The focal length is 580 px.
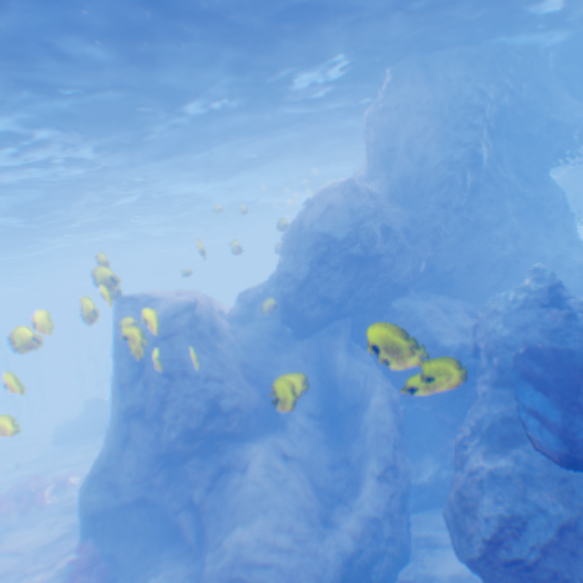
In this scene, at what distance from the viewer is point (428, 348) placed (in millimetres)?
15544

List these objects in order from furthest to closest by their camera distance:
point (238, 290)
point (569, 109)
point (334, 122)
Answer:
point (334, 122)
point (569, 109)
point (238, 290)

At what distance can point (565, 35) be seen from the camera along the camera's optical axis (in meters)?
19.7

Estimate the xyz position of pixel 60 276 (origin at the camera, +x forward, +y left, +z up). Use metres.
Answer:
(68.11, 24.84, 2.25)

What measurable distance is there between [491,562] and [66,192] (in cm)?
2539

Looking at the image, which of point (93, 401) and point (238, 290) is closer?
point (238, 290)

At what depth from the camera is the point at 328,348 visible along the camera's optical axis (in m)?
16.3

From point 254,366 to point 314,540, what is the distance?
4.86 meters

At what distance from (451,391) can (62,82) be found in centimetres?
1334

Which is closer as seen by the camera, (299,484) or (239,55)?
(299,484)

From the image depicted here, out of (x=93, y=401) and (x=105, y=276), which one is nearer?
(x=105, y=276)

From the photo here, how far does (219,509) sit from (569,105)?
18.7m

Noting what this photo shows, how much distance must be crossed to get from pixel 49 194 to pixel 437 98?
1910 cm

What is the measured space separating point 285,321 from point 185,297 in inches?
122

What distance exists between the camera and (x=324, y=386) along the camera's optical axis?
1635 cm

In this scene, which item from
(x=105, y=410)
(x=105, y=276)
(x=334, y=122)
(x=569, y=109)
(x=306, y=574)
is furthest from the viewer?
(x=105, y=410)

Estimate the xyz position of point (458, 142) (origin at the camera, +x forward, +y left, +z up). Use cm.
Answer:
(1768, -543, 484)

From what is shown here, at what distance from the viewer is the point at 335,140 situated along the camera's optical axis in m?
29.4

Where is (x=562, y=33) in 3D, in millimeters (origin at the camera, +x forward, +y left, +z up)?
(19412, -10066, 9592)

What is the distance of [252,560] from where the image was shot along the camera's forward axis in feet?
41.6

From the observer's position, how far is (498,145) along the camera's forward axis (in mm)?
19745

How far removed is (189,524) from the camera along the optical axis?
1440cm

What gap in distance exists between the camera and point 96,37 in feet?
44.7
